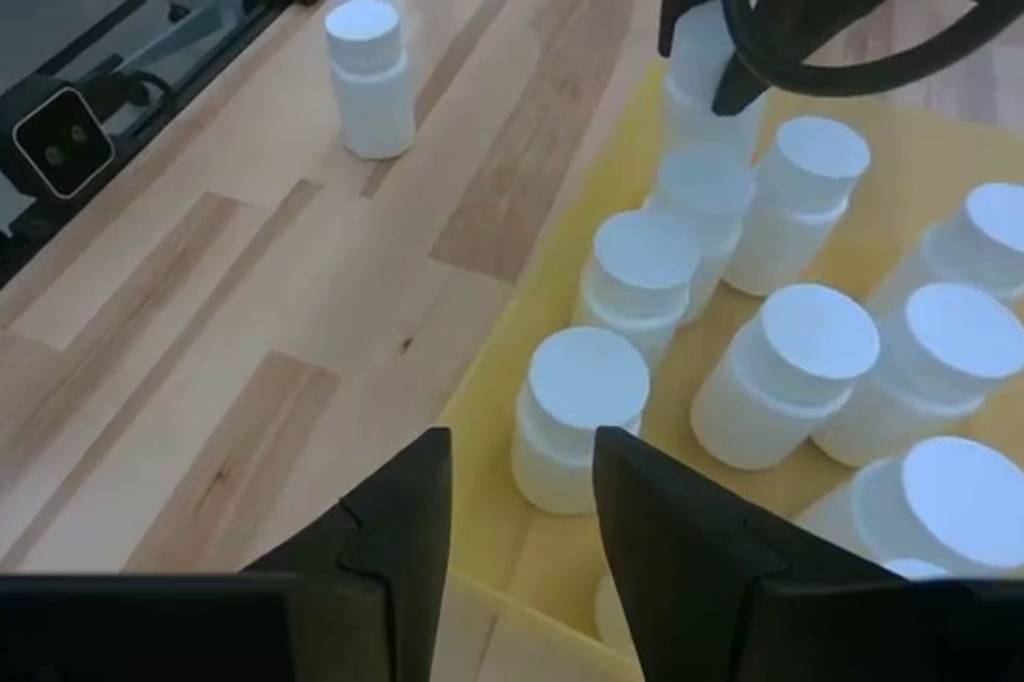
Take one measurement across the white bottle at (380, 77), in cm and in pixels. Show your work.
Actual span: about 3.7 cm
Edges: (335, 86), (408, 73)
Span in the image = sqrt((408 - 335)^2 + (86 - 73)^2) = 74 px
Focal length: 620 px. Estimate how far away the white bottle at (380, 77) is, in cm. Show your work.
Distance from the camera = focal length * actual span / span in the image = 620 * 3.7 / 74 = 31.0 cm
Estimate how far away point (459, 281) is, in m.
0.293
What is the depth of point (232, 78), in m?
0.383
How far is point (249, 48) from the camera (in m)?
0.401
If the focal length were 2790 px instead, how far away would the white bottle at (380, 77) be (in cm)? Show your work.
Distance from the camera = focal length * actual span / span in the image = 2790 * 3.7 / 74 = 139.5 cm
